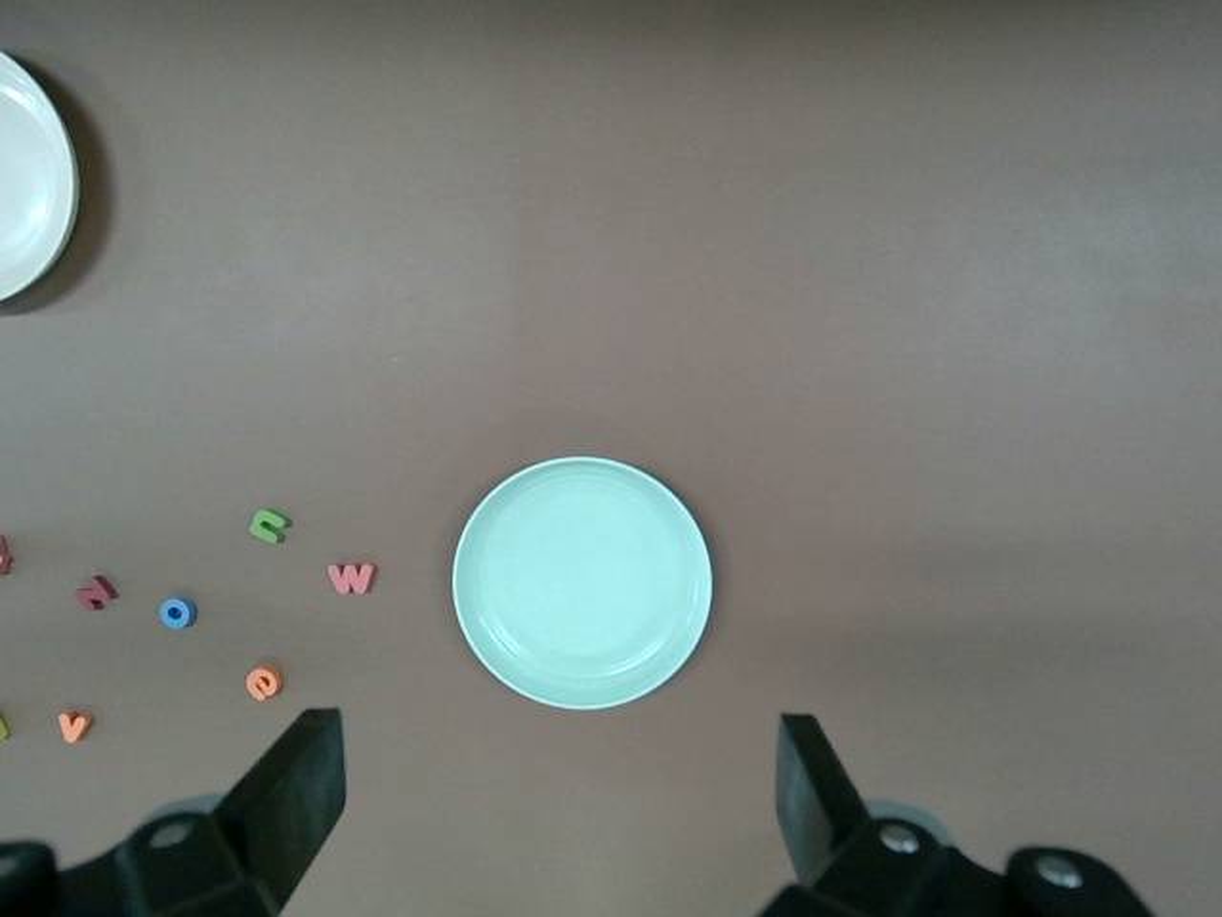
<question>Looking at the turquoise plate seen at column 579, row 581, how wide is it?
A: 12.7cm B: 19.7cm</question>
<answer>B</answer>
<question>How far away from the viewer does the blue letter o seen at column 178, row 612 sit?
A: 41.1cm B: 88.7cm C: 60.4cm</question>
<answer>C</answer>
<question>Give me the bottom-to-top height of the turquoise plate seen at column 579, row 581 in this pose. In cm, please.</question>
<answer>1.8cm</answer>
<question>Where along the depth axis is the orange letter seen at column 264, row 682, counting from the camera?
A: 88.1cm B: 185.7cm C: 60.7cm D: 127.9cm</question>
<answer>C</answer>
